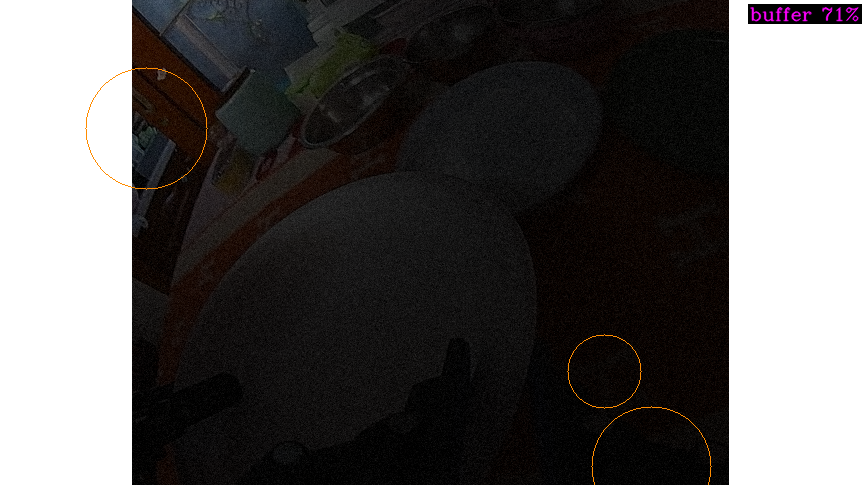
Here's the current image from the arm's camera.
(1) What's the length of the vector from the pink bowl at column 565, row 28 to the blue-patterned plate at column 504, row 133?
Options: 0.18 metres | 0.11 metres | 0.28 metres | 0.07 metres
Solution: 0.11 metres
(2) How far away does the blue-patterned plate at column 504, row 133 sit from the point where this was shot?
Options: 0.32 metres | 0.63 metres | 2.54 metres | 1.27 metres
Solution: 0.32 metres
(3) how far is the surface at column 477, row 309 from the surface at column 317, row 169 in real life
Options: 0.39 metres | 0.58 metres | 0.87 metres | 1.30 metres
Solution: 0.39 metres
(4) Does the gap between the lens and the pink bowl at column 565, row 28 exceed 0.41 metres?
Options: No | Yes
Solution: No
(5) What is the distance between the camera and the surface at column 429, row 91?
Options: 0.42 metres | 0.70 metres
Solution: 0.42 metres
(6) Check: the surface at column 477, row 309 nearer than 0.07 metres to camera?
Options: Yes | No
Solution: No
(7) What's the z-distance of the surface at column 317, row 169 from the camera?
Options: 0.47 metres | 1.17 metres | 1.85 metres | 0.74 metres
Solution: 0.47 metres
